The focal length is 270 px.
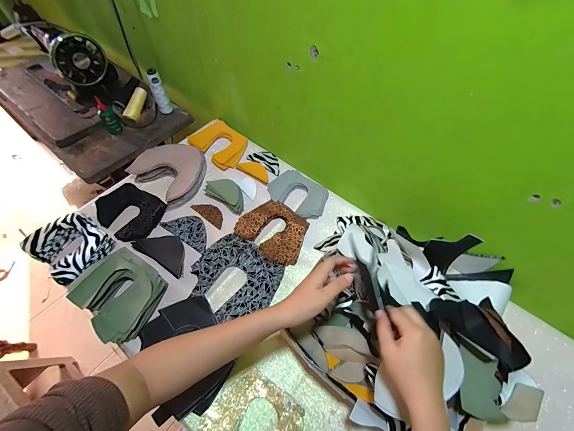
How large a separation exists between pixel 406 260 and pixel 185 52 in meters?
0.842

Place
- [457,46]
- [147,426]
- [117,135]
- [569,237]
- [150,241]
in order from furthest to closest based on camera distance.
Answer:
[147,426], [117,135], [150,241], [569,237], [457,46]

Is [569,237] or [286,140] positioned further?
[286,140]

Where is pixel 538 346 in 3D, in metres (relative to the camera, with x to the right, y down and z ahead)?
(0.513, 0.266, 0.545)

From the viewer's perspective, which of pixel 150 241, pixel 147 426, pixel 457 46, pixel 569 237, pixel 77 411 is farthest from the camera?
pixel 147 426

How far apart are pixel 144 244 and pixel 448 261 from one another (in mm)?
678

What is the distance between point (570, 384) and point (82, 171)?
4.079ft

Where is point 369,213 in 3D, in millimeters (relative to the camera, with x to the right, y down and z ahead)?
(222, -4, 721)

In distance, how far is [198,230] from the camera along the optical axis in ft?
2.218

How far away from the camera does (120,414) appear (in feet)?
0.886

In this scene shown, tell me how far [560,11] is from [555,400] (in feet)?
2.066

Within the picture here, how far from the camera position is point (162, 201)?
702 mm

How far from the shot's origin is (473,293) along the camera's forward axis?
0.536 m

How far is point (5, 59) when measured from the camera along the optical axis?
3.324ft

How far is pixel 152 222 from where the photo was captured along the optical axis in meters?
0.677

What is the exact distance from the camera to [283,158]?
2.695ft

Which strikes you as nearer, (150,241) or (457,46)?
(457,46)

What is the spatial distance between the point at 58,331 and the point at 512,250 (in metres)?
1.665

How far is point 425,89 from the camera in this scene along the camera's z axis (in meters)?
0.441

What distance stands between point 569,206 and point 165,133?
98.6 cm

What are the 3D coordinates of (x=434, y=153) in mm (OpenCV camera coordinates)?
(270, -113, 489)

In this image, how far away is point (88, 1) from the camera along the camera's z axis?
943 millimetres

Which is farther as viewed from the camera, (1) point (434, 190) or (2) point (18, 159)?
(2) point (18, 159)
